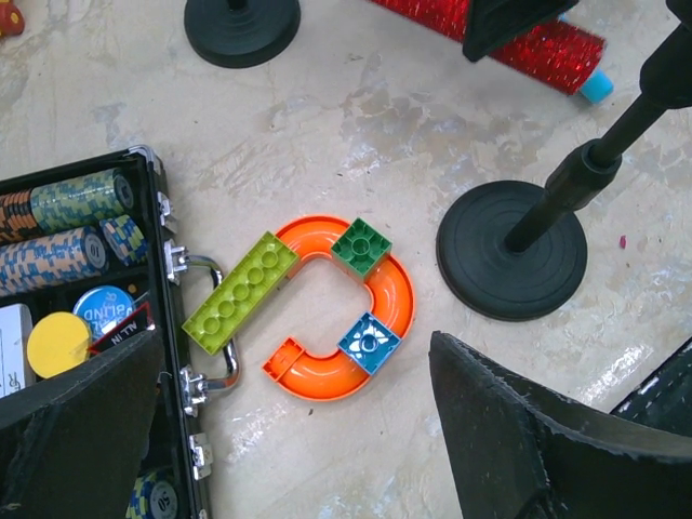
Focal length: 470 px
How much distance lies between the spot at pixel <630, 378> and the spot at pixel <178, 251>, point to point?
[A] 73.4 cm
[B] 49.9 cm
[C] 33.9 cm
C

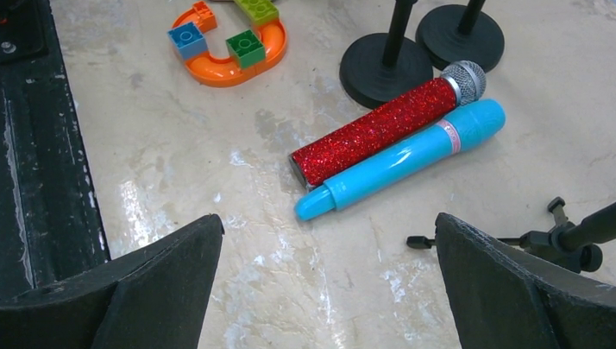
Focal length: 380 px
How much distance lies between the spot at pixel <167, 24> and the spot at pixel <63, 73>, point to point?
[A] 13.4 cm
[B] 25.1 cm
A

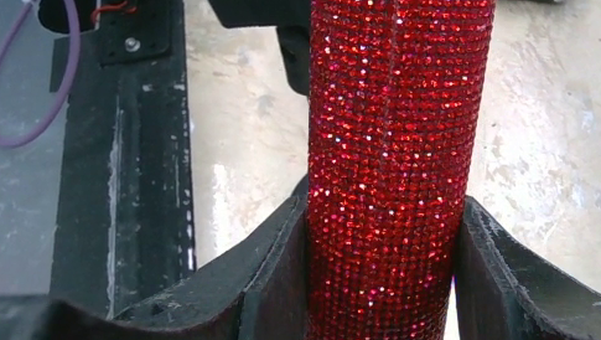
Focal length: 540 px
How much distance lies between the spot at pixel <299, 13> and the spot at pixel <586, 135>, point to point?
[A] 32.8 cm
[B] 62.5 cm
A

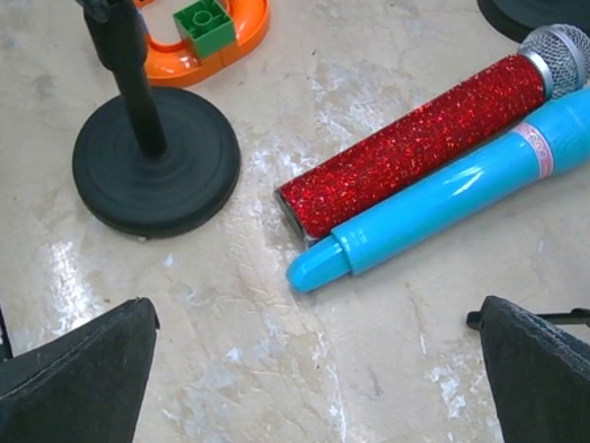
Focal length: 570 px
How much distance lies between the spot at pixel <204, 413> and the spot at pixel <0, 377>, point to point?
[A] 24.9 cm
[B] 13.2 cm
A

